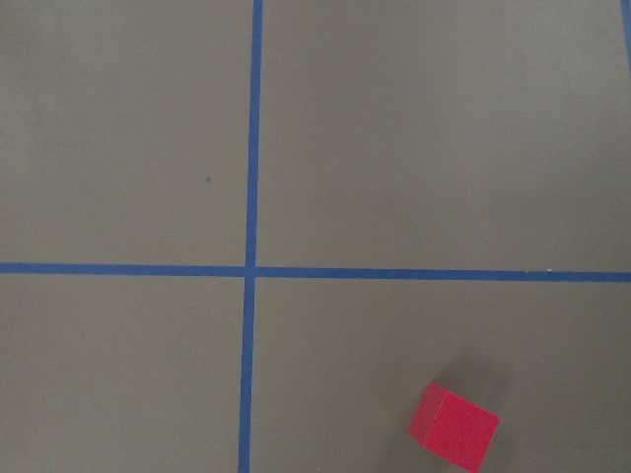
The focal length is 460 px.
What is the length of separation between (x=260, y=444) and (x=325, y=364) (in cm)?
9.1

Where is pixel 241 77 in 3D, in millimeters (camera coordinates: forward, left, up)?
(436, 71, 154)

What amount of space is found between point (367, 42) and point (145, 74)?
0.21 m

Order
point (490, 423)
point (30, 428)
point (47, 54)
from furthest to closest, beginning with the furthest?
point (47, 54) → point (30, 428) → point (490, 423)

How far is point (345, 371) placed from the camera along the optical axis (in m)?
0.41

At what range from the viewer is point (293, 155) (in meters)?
0.43

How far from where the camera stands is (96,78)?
431 mm

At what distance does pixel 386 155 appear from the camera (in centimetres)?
43.4

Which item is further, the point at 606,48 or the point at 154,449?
the point at 606,48

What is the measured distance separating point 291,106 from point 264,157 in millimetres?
55

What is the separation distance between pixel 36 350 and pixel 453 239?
390 millimetres

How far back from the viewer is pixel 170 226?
42.0 centimetres

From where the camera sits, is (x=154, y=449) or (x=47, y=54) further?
(x=47, y=54)

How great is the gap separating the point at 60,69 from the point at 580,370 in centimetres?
56.0

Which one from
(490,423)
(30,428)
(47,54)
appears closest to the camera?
(490,423)

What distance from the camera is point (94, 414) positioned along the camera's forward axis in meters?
0.40

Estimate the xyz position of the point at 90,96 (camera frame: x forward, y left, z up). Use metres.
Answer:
(0.430, 0.212, 0.134)

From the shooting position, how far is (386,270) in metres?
0.42

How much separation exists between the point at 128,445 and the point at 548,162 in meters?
0.47

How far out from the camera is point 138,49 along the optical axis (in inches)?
17.14

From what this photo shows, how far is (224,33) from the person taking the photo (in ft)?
1.44

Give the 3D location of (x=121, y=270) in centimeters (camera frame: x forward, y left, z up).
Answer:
(41.5, 17.6, -2.9)

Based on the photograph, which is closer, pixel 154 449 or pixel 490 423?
pixel 490 423
